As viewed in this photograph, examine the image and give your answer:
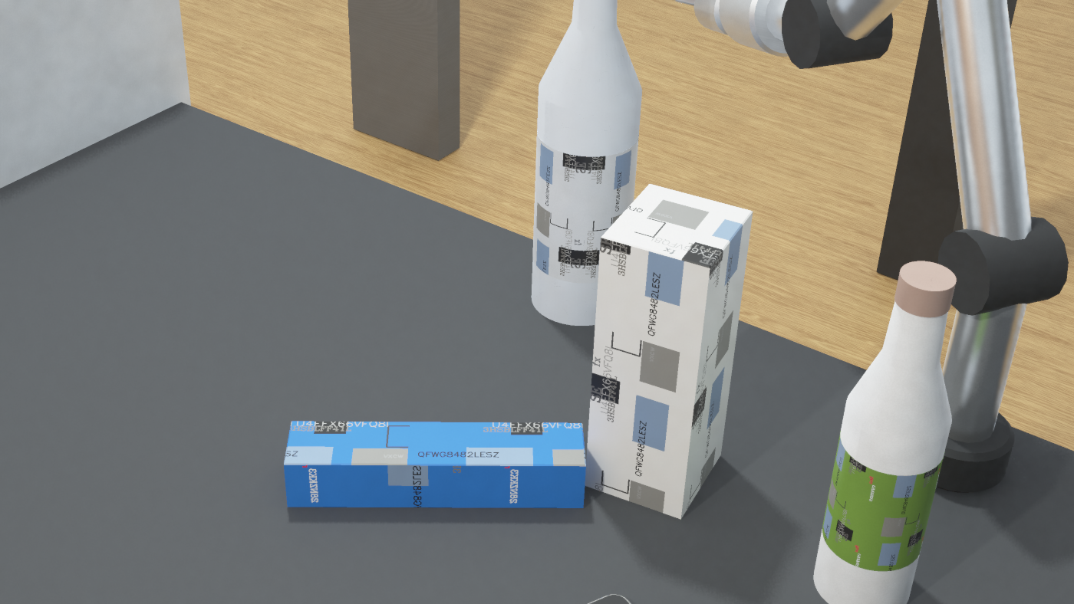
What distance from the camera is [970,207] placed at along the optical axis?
914 mm

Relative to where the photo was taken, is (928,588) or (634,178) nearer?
(928,588)

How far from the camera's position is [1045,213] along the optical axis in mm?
2646

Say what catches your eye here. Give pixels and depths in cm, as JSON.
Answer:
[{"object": "box", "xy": [664, 346], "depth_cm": 89.5}]

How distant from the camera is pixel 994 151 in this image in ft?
2.951

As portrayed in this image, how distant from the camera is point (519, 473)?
949 mm

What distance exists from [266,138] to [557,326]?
40.4cm

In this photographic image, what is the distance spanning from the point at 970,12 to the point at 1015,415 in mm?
1377

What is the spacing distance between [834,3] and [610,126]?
17.7 centimetres

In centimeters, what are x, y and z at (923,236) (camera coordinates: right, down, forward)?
(62.8, -10.7, 237.4)

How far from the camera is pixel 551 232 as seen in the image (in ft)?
3.627

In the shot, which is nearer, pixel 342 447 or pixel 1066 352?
pixel 342 447

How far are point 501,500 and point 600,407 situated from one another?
9.2cm

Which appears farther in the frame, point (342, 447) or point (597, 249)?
point (597, 249)

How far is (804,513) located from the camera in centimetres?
97.1

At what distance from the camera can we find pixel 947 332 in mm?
2323

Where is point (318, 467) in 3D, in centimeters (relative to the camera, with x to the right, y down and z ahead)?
(-14.1, 10.7, 94.1)

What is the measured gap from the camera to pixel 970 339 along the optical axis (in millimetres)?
942
